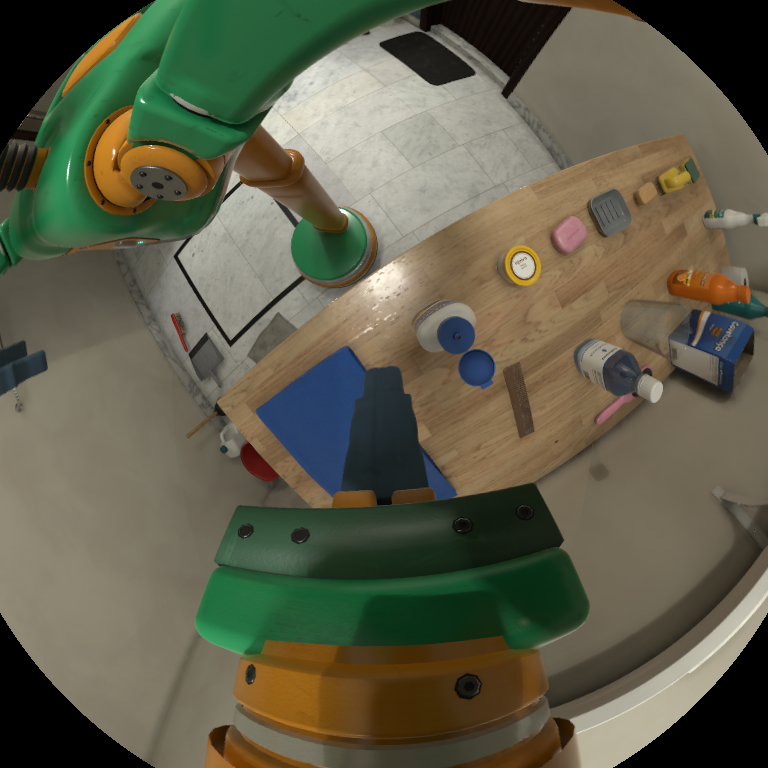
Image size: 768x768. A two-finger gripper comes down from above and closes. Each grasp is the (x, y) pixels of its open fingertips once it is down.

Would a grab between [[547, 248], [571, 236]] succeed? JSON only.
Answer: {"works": false, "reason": "finger_hits_object"}

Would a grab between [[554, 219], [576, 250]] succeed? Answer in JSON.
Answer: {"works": true}

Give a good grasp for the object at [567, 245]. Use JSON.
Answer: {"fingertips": [[554, 217], [577, 250]]}

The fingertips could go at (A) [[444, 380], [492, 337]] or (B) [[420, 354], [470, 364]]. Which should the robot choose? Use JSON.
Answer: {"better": "A", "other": "finger_hits_object"}

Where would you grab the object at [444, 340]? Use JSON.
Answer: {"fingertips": [[442, 359], [483, 333]]}

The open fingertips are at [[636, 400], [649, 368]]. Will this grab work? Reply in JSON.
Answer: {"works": true}

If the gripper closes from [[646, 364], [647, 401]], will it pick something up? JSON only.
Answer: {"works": true}

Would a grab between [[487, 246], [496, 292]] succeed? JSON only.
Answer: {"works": false, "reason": "slips"}

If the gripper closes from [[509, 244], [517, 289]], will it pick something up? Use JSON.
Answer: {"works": true}

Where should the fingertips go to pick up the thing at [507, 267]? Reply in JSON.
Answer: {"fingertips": [[510, 242], [520, 290]]}

